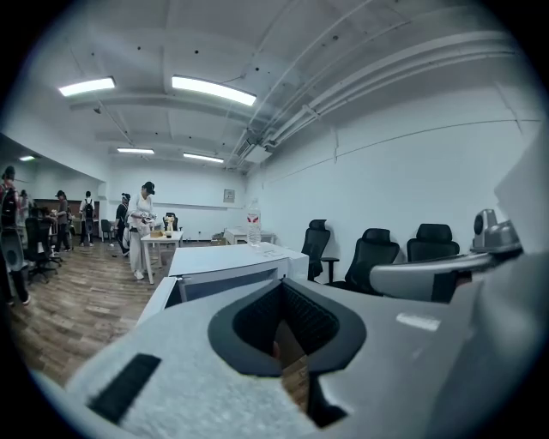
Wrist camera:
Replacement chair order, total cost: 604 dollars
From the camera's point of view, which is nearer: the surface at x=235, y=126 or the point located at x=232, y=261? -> point located at x=232, y=261
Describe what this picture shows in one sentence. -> A fisheye view of a white-walled room with a wood-look floor, where several people stand near tables on the left and black office chairs line the wall on the right.
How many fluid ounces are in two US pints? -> 32 fluid ounces
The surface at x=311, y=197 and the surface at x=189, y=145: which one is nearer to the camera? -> surface at x=311, y=197
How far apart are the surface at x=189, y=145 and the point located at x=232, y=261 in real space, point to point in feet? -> 15.1
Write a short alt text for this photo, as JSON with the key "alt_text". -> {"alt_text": "Wide fisheye view of a workroom with people, tables and office chairs under ceiling lights"}
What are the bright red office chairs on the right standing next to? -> The chairs are black, and they're by a white wall.
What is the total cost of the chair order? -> 604 dollars
